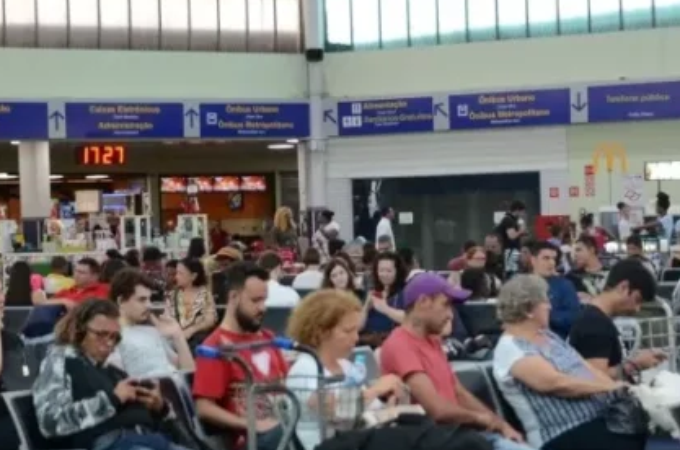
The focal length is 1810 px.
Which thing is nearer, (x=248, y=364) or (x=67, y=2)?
(x=248, y=364)

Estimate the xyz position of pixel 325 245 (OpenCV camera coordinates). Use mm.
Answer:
(-228, 321, 28368)

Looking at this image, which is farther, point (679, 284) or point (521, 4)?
point (521, 4)

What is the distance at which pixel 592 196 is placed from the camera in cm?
3338

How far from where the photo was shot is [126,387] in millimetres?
7751

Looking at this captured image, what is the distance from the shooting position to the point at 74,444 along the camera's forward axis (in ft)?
25.2

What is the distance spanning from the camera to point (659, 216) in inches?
1121

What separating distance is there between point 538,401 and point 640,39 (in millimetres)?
26044

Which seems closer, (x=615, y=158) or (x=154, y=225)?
(x=615, y=158)

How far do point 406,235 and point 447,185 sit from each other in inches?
57.6

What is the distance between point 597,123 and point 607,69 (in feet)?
3.41

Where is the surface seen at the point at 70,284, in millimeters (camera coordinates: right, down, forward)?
(-2724, 605, 18378)

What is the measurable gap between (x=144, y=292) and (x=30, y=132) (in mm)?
25522

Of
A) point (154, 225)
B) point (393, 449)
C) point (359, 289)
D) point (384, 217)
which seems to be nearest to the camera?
point (393, 449)

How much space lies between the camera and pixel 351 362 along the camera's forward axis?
7.64 meters

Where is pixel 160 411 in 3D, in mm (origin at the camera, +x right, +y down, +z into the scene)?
(-797, 830, 8029)

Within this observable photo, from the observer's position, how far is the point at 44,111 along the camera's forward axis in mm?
33893

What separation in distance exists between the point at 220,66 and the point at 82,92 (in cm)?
284

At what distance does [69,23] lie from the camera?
34.8 m

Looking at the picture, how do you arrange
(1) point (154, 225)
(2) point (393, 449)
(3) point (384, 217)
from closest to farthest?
(2) point (393, 449)
(3) point (384, 217)
(1) point (154, 225)

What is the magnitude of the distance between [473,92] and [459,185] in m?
2.02

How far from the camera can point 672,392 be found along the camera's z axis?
7.86 m

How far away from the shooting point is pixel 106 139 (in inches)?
1350
